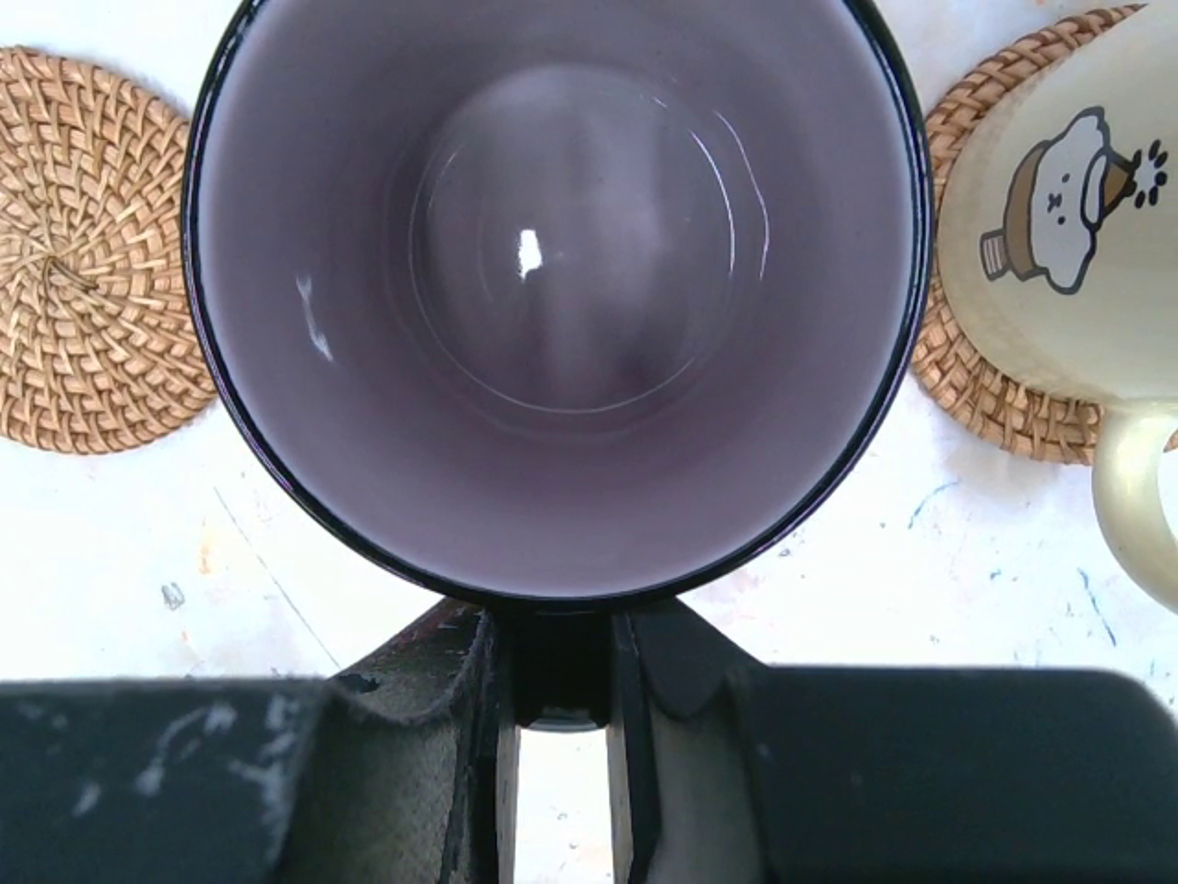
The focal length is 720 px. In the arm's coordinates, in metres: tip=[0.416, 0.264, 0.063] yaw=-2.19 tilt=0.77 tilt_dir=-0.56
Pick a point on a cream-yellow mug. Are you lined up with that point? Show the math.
Cream-yellow mug: pixel (1057, 234)
Where the gripper would land if lowered vertically: (570, 545)
Gap right in the image ≈ 0.087 m
Gap up in the image ≈ 0.059 m
Image right, in the arm's axes = (cos(yaw), sin(yaw)) = (cos(-2.19), sin(-2.19)) = (-0.580, -0.814)
Image up, in the arm's axes = (-sin(yaw), cos(yaw)) = (0.814, -0.580)
Move = gap right × image right + gap up × image up = 0.087 × (-0.580, -0.814) + 0.059 × (0.814, -0.580) = (-0.002, -0.105) m
New position = tip + move = (0.416, 0.264) + (-0.002, -0.105) = (0.414, 0.159) m
Distance to move = √((-0.002)² + (-0.105)²) = 0.105 m
Lined up (within 0.02 m)? 0.105 ≥ 0.02, so no
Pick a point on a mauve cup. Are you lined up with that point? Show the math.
Mauve cup: pixel (558, 277)
Where the gripper would land if lowered vertically: (570, 545)
Gap right in the image ≈ -0.002 m
Gap up in the image ≈ 0.053 m
Image right, in the arm's axes = (cos(yaw), sin(yaw)) = (cos(-2.19), sin(-2.19)) = (-0.580, -0.814)
Image up, in the arm's axes = (-sin(yaw), cos(yaw)) = (0.814, -0.580)
Move = gap right × image right + gap up × image up = -0.002 × (-0.580, -0.814) + 0.053 × (0.814, -0.580) = (0.044, -0.029) m
New position = tip + move = (0.416, 0.264) + (0.044, -0.029) = (0.460, 0.235) m
Distance to move = √(0.044² + (-0.029)²) = 0.053 m
Lined up (within 0.02 m)? 0.053 ≥ 0.02, so no
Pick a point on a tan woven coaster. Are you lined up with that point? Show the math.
Tan woven coaster: pixel (103, 372)
Where the gripper would land if lowered vertically: (570, 545)
Gap right in the image ≈ -0.123 m
Gap up in the image ≈ 0.035 m
Image right, in the arm's axes = (cos(yaw), sin(yaw)) = (cos(-2.19), sin(-2.19)) = (-0.580, -0.814)
Image up, in the arm's axes = (-sin(yaw), cos(yaw)) = (0.814, -0.580)
Move = gap right × image right + gap up × image up = -0.123 × (-0.580, -0.814) + 0.035 × (0.814, -0.580) = (0.100, 0.080) m
New position = tip + move = (0.416, 0.264) + (0.100, 0.080) = (0.516, 0.344) m
Distance to move = √(0.100² + 0.080²) = 0.128 m
Lined up (within 0.02 m)? 0.128 ≥ 0.02, so no
